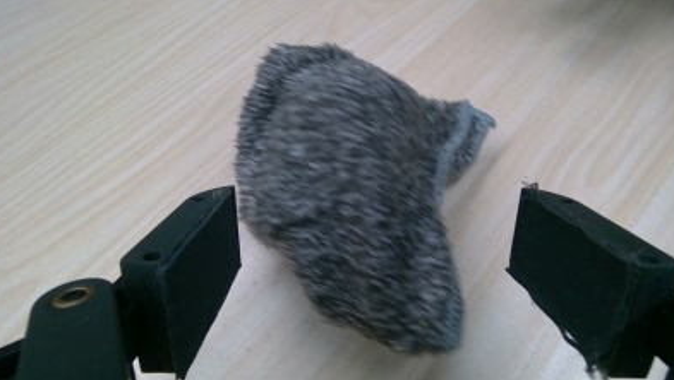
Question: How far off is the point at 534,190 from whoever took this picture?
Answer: 9.2 cm.

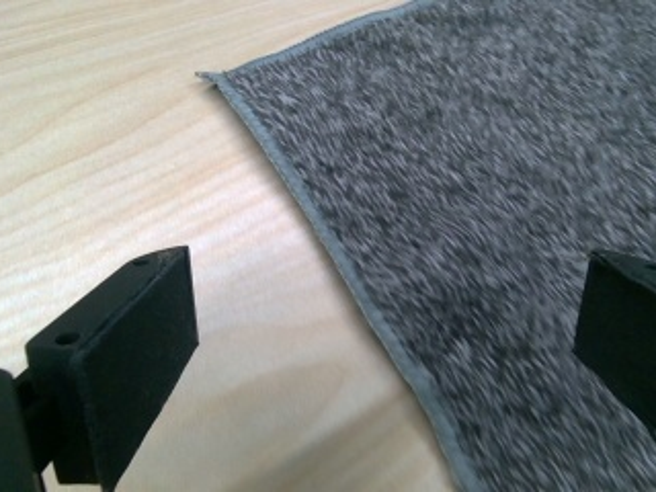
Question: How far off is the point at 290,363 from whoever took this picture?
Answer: 13.1 cm.

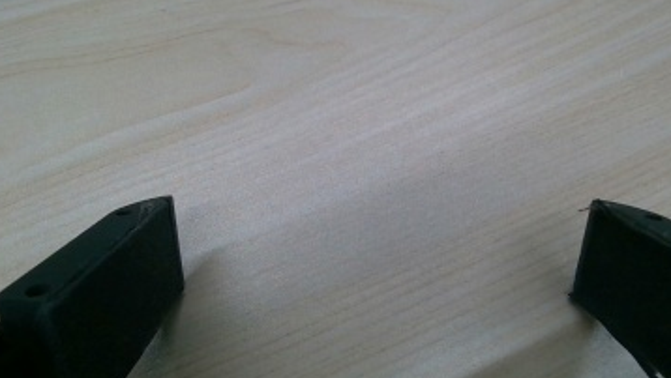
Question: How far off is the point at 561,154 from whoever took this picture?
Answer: 11.3 cm.

